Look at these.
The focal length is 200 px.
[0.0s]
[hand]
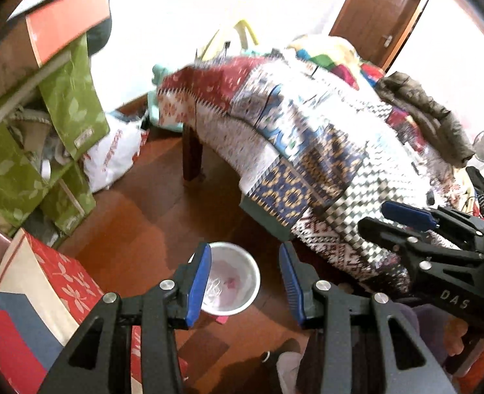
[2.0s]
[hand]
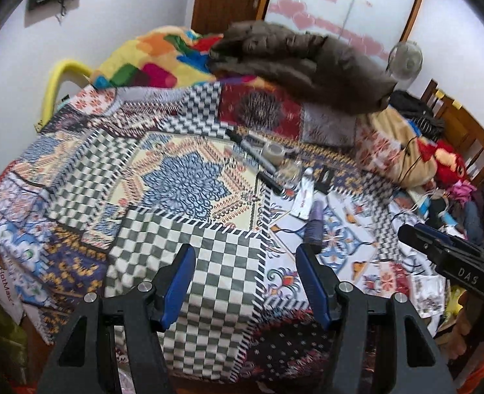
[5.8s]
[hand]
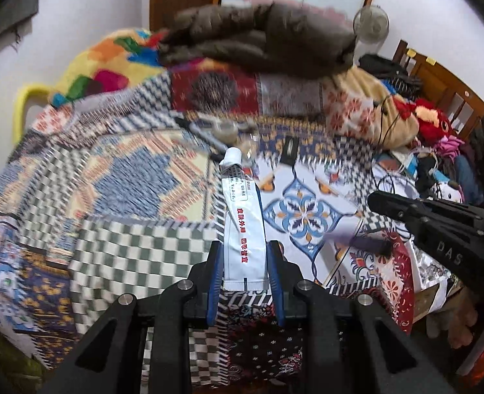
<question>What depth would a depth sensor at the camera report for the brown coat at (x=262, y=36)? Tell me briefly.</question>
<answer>Roughly 13.1 inches from the viewpoint.</answer>
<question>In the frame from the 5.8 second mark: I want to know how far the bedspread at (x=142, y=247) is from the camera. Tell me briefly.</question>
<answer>7.9 inches from the camera.</answer>
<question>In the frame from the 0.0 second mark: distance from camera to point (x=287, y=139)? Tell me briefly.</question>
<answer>Roughly 14.3 inches.</answer>
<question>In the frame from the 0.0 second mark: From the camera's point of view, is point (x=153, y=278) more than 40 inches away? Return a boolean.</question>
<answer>False</answer>
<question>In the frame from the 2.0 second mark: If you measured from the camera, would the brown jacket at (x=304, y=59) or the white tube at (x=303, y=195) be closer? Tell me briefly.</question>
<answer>The closer one is the white tube.</answer>
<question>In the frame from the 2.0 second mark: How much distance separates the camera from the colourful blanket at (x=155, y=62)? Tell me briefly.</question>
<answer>Around 19.0 inches.</answer>
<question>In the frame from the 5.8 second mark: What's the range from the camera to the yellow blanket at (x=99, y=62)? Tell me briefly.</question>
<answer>Its depth is about 15.8 inches.</answer>
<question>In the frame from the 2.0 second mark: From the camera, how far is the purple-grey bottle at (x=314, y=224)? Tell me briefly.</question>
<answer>Looks like 10.1 inches.</answer>
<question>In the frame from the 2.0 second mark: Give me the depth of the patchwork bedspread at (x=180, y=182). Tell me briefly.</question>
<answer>It's about 11.4 inches away.</answer>
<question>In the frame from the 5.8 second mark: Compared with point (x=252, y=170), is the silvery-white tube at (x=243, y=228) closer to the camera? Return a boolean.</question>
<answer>True</answer>
